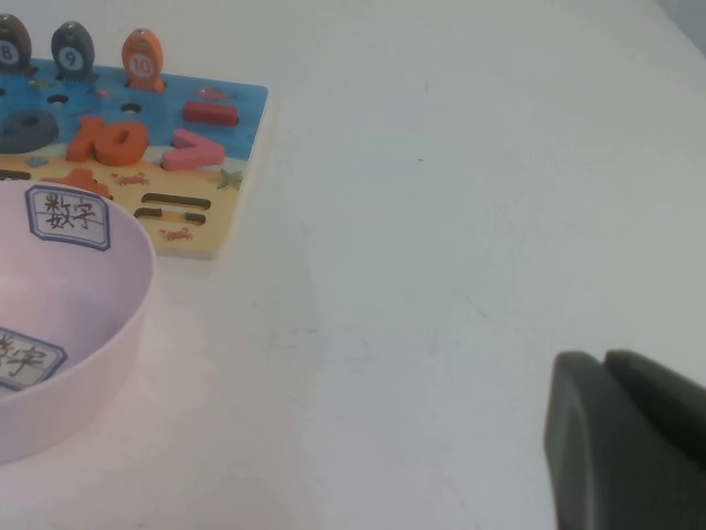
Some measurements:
Estimate the camera's range to the spot at pixel (589, 315). Answer in centimetres.
32.6 centimeters
Which lies at the greater depth: the spot at pixel (63, 203) or the spot at pixel (266, 451)?
the spot at pixel (63, 203)
what is distance between the spot at pixel (589, 315) and the spot at pixel (696, 107)
Answer in centimetres.
27.1 centimeters
I'm trying to figure out if the spot at pixel (98, 328) or the spot at pixel (36, 157) is closer to the camera. Which?
the spot at pixel (98, 328)
